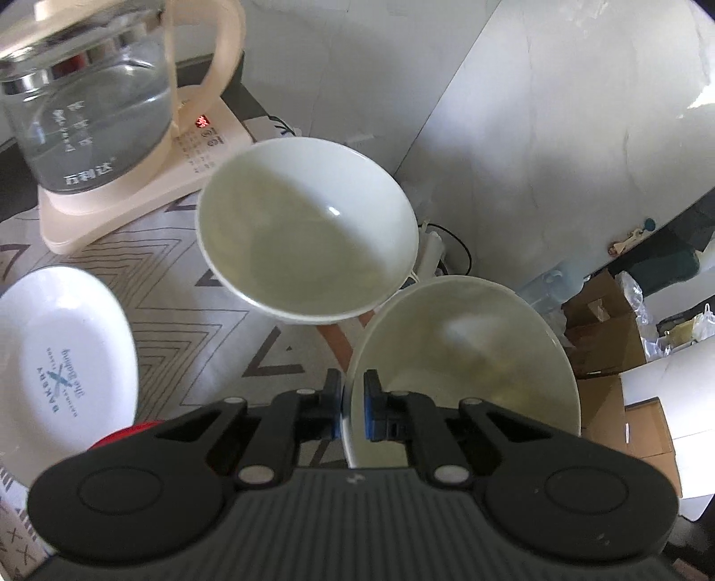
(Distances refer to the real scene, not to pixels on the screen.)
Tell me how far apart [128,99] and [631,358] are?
1093 millimetres

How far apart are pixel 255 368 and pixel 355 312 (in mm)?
91

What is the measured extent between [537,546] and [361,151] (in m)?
0.817

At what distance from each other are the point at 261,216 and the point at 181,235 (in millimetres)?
71

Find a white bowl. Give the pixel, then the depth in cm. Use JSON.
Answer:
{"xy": [464, 371], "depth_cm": 20.7}

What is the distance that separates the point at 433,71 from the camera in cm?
59.9

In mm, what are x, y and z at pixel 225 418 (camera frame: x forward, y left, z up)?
(80, 34, -32)

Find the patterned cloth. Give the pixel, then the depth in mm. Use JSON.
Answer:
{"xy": [187, 322], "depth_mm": 225}

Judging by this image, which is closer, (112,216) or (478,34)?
(112,216)

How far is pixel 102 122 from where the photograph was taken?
14.9 centimetres

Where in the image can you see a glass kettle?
[85,103]

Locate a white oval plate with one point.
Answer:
[62,371]

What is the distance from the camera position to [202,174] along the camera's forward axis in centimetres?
25.4

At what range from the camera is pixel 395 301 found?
0.521ft

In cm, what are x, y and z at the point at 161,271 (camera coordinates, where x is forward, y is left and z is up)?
(23.2, 15.1, 2.0)

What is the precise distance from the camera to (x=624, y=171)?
45.9cm

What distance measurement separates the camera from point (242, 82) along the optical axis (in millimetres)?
375

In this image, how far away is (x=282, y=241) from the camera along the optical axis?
26.9 centimetres

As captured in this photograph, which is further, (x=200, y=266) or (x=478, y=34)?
(x=478, y=34)

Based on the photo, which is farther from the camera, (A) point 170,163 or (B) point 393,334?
(A) point 170,163

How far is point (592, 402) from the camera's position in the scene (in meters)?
0.624
